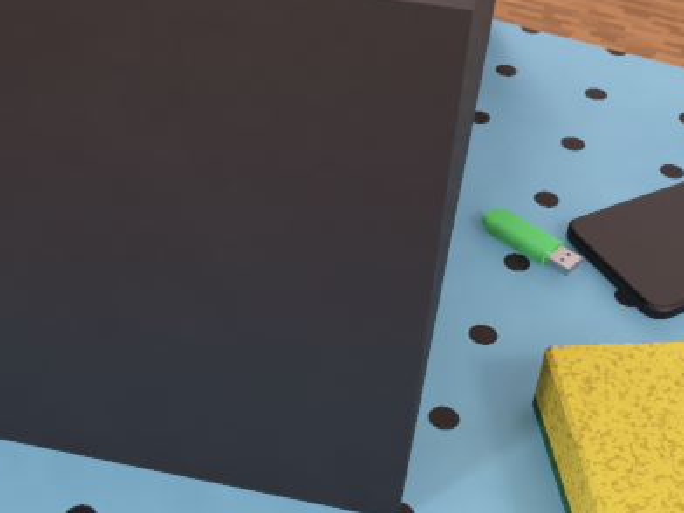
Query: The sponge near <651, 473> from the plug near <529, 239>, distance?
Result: ~15.9 cm
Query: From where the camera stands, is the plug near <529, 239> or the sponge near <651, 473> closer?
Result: The sponge is nearer the lens.
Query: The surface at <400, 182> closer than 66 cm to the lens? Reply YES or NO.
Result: YES
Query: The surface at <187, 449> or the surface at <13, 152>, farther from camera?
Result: The farther one is the surface at <187, 449>.
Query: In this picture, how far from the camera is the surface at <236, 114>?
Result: Approximately 35.2 cm.
